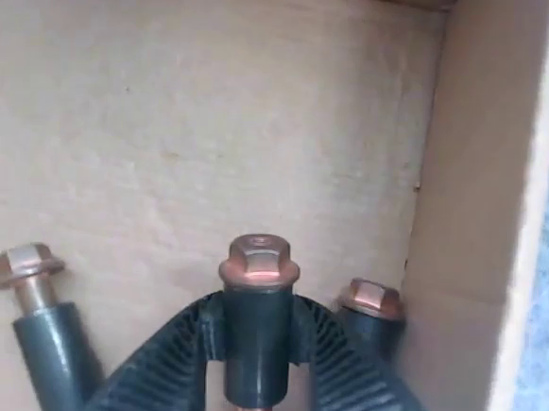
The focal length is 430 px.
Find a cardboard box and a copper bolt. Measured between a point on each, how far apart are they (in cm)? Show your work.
Cardboard box: at (168, 128), depth ≈ 16.4 cm
Copper bolt: at (370, 298), depth ≈ 14.4 cm
Gap across the image ≈ 9.6 cm
Depth gap = 16.4 − 14.4 = 2.0 cm
Total distance = √(gap across the image² + depth gap²) = √(9.6² + 2.0²) = 9.8 cm
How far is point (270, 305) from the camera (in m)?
0.109
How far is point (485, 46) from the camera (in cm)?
11.9
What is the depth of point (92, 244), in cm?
16.1
